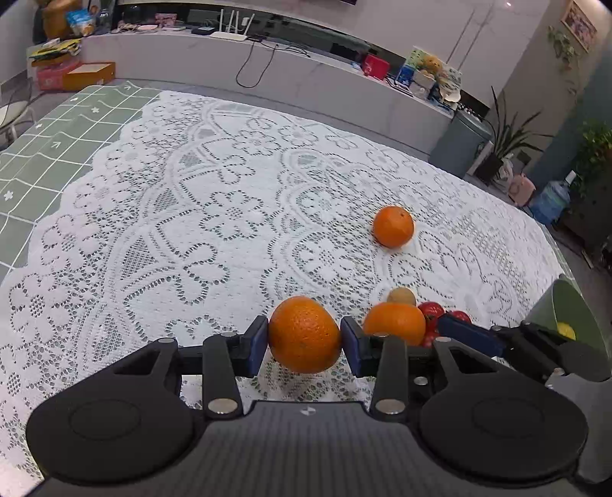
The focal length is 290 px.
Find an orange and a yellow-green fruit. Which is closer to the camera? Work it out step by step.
Orange: at (302, 332), depth ≈ 13.3 cm
Yellow-green fruit: at (398, 294), depth ≈ 23.4 cm
Depths: 13.3 < 23.4
Closer to the camera: orange
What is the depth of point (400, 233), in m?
0.28
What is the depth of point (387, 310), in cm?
19.5
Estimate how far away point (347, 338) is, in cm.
12.7
